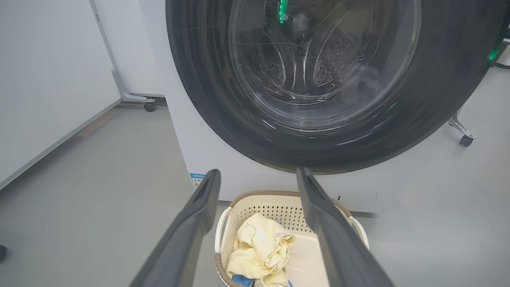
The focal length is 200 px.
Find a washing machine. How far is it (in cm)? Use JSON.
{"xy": [317, 85], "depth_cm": 42.2}
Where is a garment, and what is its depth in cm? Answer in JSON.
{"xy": [264, 240], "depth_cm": 43.6}
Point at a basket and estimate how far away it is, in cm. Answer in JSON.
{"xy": [277, 204], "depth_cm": 51.7}
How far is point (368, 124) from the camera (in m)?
0.376
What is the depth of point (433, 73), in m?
0.300
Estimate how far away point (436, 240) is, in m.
0.551
